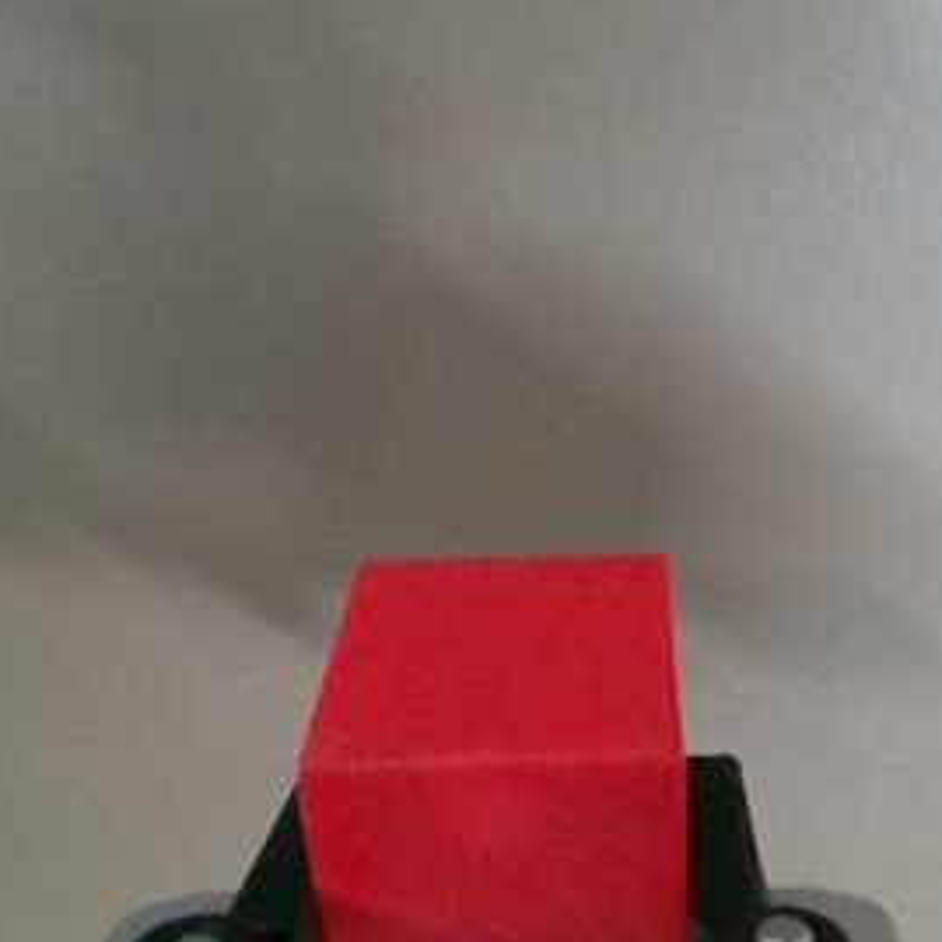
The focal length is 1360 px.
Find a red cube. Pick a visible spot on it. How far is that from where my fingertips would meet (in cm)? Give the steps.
Where the fingertips would meet: at (521, 828), depth ≈ 16.4 cm
Red cube: at (499, 793), depth ≈ 12.5 cm
Ahead = object depth - fingertip depth = 12.5 - 16.4 = -3.9 cm
Right of the fingertips ≈ 0.0 cm
Down from the fingertips ≈ -1.7 cm
Straight-line distance = √(ahead² + right² + down²) = √((-3.9)² + 0.0² + (-1.7)²) = 4.3 cm
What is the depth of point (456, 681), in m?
0.136
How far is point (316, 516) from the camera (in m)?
0.197
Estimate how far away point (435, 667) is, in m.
0.138
